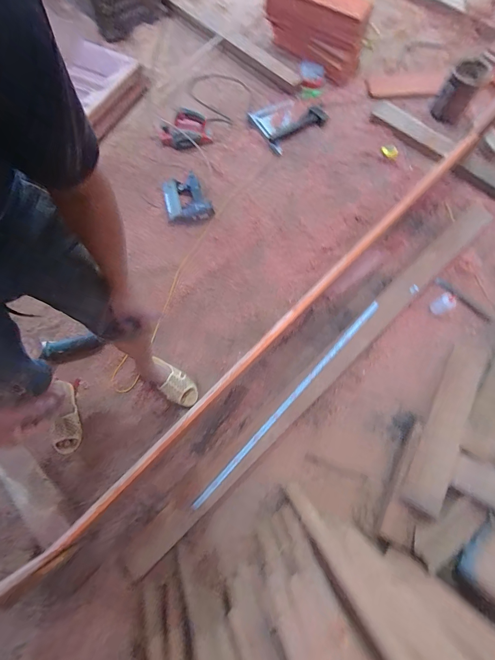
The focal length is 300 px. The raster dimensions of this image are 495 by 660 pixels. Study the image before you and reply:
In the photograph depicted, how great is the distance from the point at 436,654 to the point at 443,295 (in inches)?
41.68

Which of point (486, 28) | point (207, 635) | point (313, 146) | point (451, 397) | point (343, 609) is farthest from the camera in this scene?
point (486, 28)

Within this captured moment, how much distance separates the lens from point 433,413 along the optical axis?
1.103 m

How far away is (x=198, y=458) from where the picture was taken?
3.489 feet

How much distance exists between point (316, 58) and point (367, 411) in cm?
183.2

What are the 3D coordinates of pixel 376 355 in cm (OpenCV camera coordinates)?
(50.3, 9.9, 118.6)

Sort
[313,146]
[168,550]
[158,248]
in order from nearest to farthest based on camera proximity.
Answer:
[168,550], [158,248], [313,146]

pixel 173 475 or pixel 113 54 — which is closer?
pixel 173 475

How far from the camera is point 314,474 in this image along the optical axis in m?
1.034

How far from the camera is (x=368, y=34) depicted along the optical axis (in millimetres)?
1644

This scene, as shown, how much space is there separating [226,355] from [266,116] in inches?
49.32

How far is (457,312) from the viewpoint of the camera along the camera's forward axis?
122.0 centimetres

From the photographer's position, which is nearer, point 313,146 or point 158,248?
point 158,248

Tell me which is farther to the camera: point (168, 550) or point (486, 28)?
point (486, 28)

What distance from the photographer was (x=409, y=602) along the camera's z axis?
749 mm

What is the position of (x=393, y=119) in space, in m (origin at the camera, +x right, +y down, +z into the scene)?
(0.725, -1.041, 1.502)

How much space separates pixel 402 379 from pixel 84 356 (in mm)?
1220

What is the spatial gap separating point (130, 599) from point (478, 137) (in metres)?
2.193

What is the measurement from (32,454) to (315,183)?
1.576 metres

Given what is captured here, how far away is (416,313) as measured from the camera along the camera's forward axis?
1.252m

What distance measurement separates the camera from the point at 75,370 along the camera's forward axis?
1.129m

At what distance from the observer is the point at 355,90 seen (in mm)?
1588

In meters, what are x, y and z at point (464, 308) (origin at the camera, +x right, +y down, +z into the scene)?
(0.871, -0.086, 1.218)
